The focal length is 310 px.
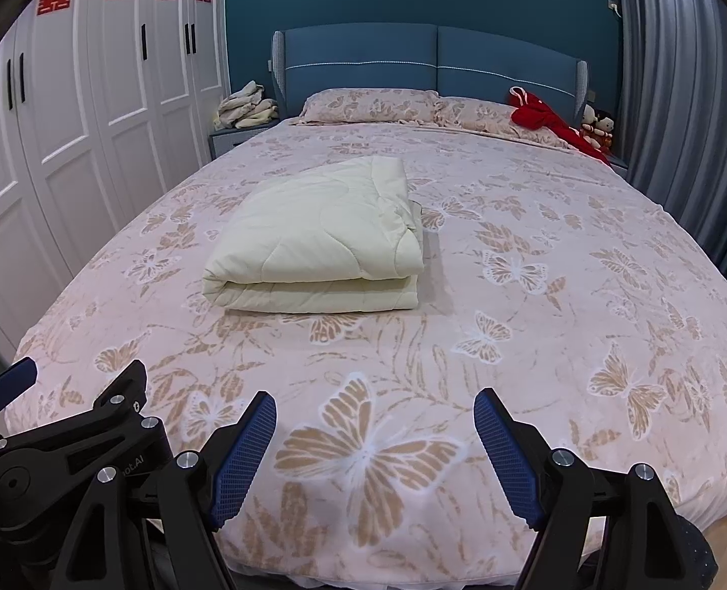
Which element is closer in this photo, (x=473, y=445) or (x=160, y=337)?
(x=473, y=445)

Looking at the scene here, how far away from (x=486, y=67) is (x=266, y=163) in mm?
1434

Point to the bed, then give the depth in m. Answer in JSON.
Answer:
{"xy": [551, 330], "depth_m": 0.332}

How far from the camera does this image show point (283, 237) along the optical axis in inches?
12.43

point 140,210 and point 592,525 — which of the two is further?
point 140,210

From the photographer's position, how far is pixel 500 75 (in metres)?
1.343

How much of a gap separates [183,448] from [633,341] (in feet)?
1.832

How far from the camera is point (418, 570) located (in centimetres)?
16.3

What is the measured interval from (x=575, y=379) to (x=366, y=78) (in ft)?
5.876

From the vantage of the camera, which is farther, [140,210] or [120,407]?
[140,210]

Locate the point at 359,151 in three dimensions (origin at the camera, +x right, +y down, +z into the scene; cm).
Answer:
(-1.7, -45.5, 92.0)

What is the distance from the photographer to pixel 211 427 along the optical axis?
24.7 cm

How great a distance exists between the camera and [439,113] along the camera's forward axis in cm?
127.4

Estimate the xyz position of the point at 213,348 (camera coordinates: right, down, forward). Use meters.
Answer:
(-0.169, 0.058, 0.320)

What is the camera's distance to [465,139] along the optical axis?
1.113 metres

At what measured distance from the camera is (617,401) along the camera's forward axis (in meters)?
0.248

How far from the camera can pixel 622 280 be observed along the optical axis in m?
0.423

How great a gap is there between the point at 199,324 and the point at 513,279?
0.424 metres
